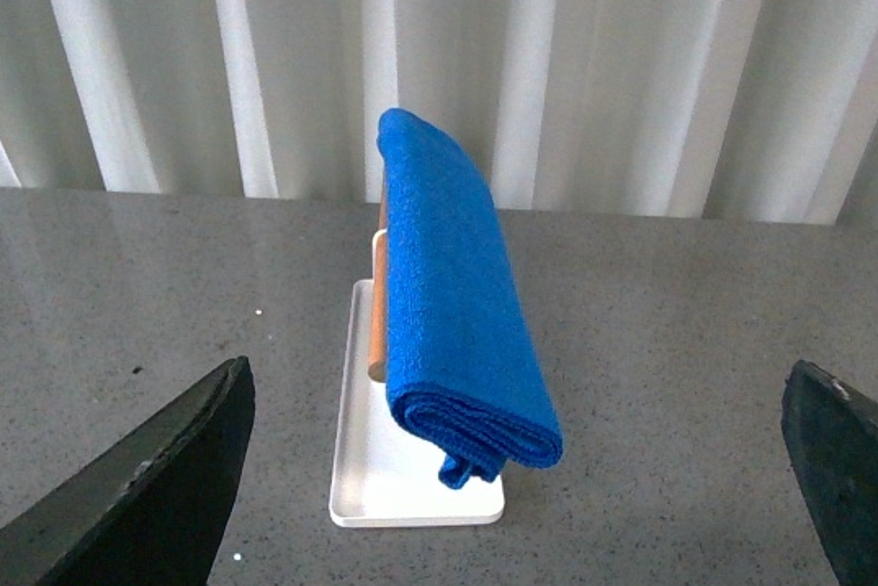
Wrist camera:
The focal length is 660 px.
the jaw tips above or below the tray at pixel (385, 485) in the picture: above
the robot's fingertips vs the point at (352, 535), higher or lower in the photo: higher
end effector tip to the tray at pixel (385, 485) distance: 34 cm
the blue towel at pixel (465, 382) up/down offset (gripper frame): 13 cm down
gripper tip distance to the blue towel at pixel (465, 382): 20 cm
